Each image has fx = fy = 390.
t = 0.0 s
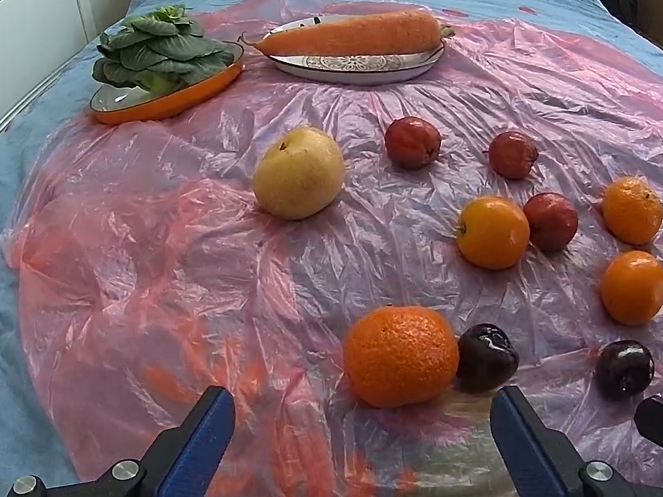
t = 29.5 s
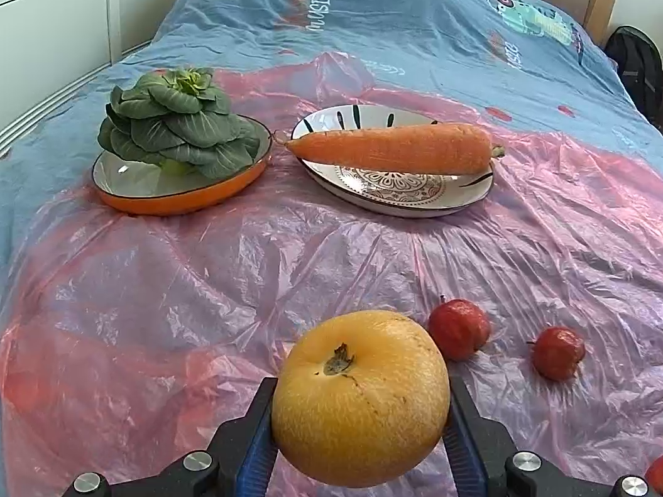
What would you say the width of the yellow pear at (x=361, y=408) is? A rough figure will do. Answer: 5 cm
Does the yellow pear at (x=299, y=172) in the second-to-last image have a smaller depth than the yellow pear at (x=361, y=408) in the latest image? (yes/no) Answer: no
